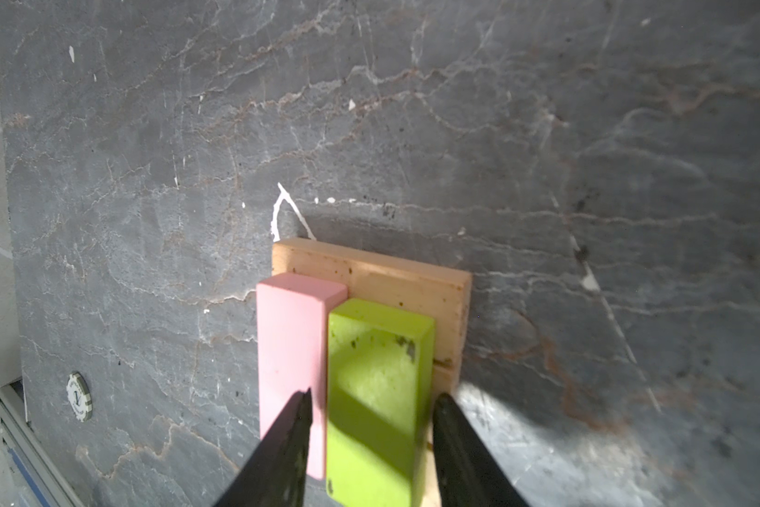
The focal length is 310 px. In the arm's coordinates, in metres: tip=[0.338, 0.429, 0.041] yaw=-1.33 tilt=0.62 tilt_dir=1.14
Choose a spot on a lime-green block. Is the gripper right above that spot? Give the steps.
Lime-green block: pixel (376, 375)
Going straight down, the gripper lands at: (369, 406)
Offset right in the picture ≈ 0.004 m
Offset up in the picture ≈ 0.012 m
Picture right, in the arm's axes = (cos(yaw), sin(yaw)) = (cos(-1.33), sin(-1.33)) = (0.238, -0.971)
Picture up, in the arm's axes = (-sin(yaw), cos(yaw)) = (0.971, 0.238)
Move = offset right × picture right + offset up × picture up = 0.004 × (0.238, -0.971) + 0.012 × (0.971, 0.238) = (0.013, -0.001) m
Goal = tip + move = (0.338, 0.429) + (0.013, -0.001) = (0.351, 0.428) m
Length of the move = √(0.013² + (-0.001)²) = 0.013 m
Lined up (within 0.02 m)? 0.013 < 0.02, so yes
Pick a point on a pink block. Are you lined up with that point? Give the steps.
Pink block: pixel (289, 330)
Going straight down, the gripper lands at: (369, 406)
Offset right in the picture ≈ -0.028 m
Offset up in the picture ≈ 0.018 m
Picture right, in the arm's axes = (cos(yaw), sin(yaw)) = (cos(-1.33), sin(-1.33)) = (0.238, -0.971)
Picture up, in the arm's axes = (-sin(yaw), cos(yaw)) = (0.971, 0.238)
Move = offset right × picture right + offset up × picture up = -0.028 × (0.238, -0.971) + 0.018 × (0.971, 0.238) = (0.011, 0.031) m
Goal = tip + move = (0.338, 0.429) + (0.011, 0.031) = (0.349, 0.460) m
Length of the move = √(0.011² + 0.031²) = 0.033 m
Lined up (within 0.02 m)? 0.033 ≥ 0.02, so no
